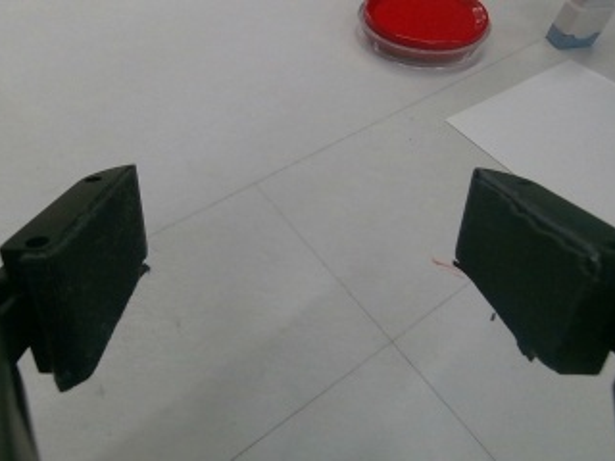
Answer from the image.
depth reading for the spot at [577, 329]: 0.074 m
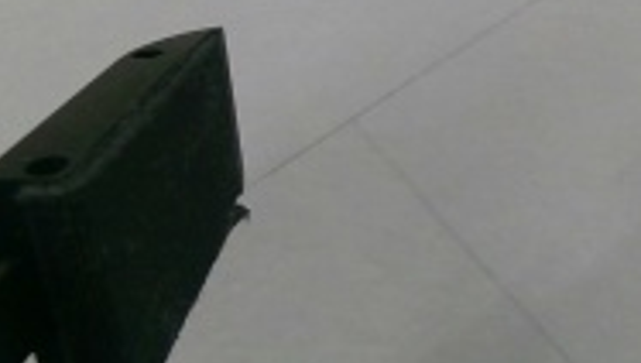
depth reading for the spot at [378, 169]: 0.169 m
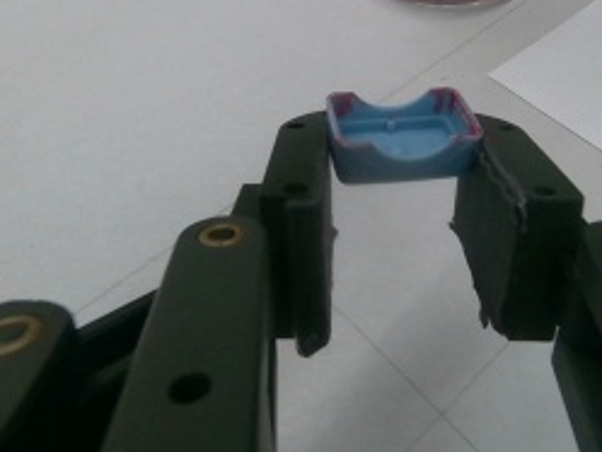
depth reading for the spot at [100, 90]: 0.215 m
